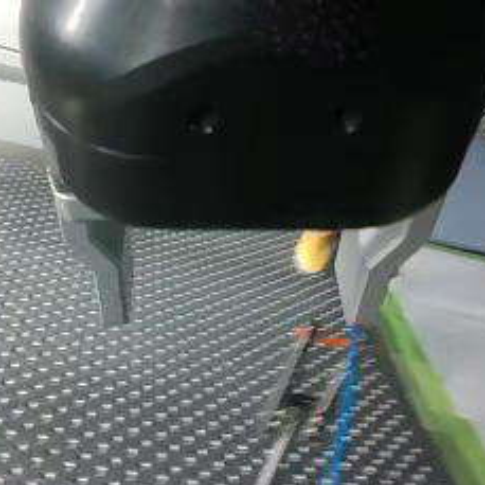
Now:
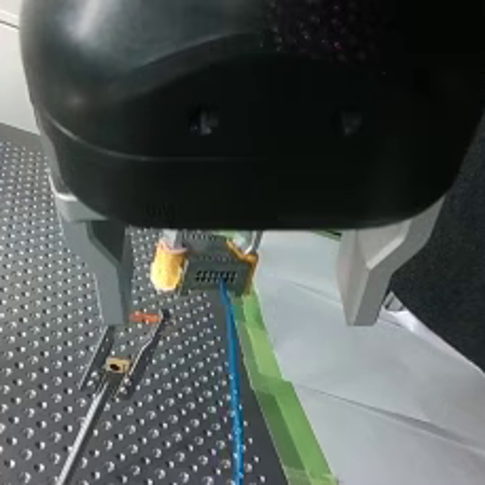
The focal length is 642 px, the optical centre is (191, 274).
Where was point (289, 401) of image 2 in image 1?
[469, 441]
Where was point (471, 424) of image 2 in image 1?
out of view
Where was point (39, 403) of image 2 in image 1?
[197, 451]
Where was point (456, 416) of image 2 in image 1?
out of view
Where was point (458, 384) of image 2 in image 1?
out of view
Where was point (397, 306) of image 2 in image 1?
out of view
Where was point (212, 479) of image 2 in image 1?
out of view
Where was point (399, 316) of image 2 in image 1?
out of view
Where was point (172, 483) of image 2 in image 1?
out of view
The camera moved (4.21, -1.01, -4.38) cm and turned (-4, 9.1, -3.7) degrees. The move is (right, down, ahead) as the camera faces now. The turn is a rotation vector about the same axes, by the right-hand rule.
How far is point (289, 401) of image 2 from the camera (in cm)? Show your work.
Same point in image 1: (469, 441)
Lens distortion: small
With the camera's turn undone = (469, 441) rotated by (4, -9.1, 3.7) degrees = (343, 400)
Parallax in x = 343 - 289 = 54 px
Pixels from centre = 343 - 191 = 152 px
Depth = (focal length × move right - pixels from centre × move ahead) / parallax = (642 × 4.21 - 152 × (-4.38)) / 54 = (2702.82 - (-665.76)) / 54 = 3368.58 / 54 = 62.4 cm
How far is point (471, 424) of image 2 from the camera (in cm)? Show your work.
Same point in image 1: out of view, so can't triangulate
Depth ≈ 74.6 cm
